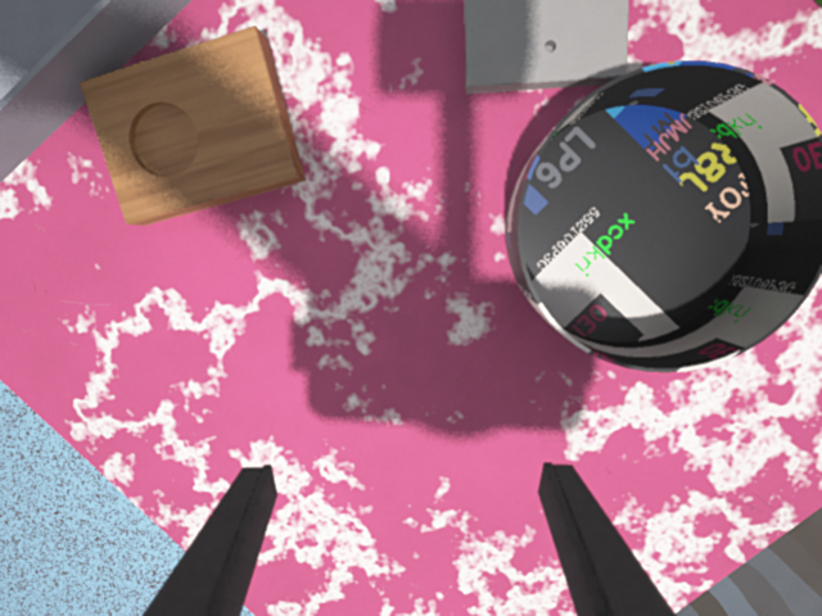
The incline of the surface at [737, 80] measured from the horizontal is 89°.
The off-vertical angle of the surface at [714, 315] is 3°.
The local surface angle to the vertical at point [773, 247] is 2°.
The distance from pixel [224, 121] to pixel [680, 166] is 18 centimeters.
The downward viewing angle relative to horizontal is 81°.
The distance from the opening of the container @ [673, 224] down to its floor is 4 centimeters.
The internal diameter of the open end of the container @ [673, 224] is 9 centimeters.
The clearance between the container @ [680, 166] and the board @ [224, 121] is 8 centimeters.
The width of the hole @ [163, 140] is 3 centimeters.
